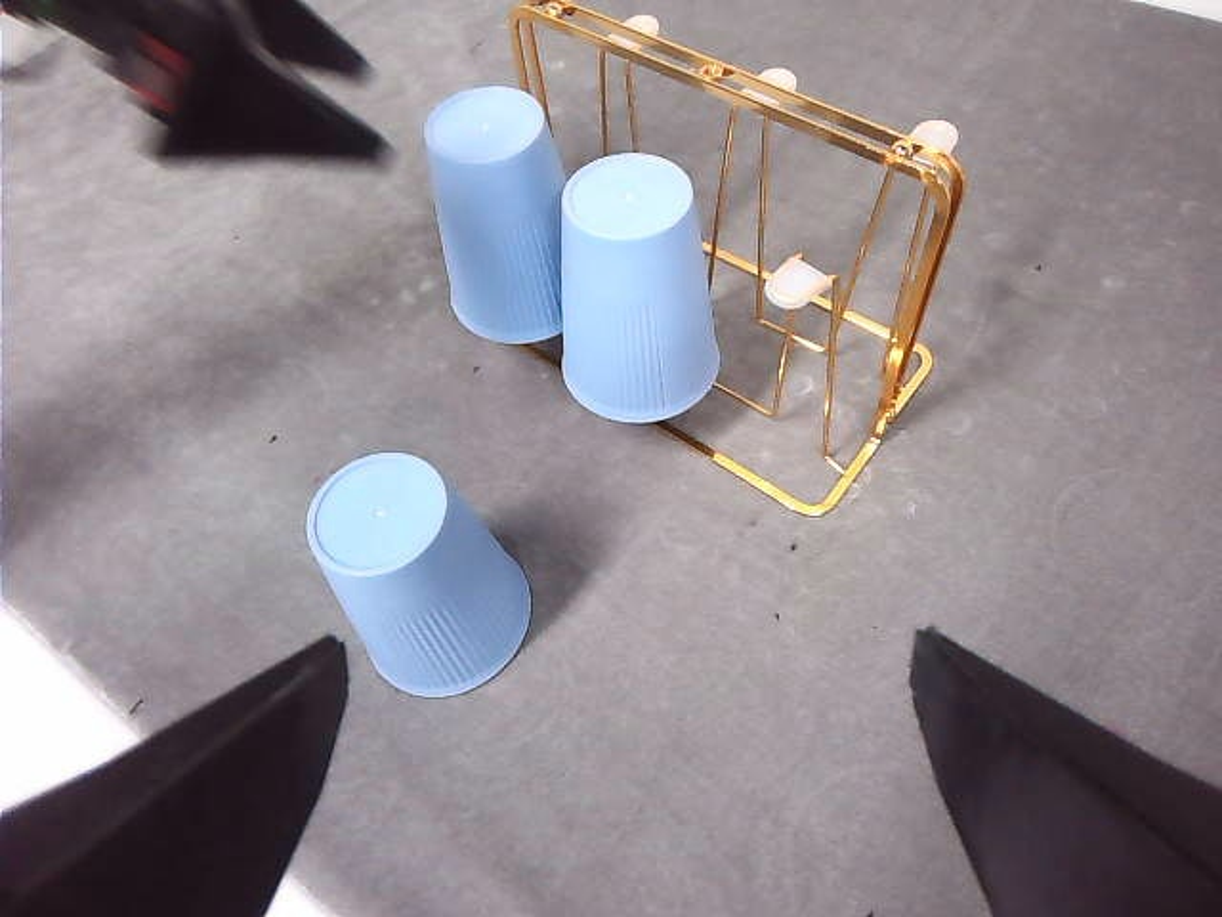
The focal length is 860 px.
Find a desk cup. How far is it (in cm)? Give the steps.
Location: (417, 579)
Edge pixels: (346, 612), (489, 532)
Apparent size = sqrt((489 - 346)**2 + (612 - 532)**2) = 164 px
Physical size ~ 6.7 cm
Distance = focal length * physical size / apparent size = 860 * 6.7 / 164 = 35.1 cm
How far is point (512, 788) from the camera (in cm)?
38.4
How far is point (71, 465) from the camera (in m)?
0.50
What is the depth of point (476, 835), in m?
0.38
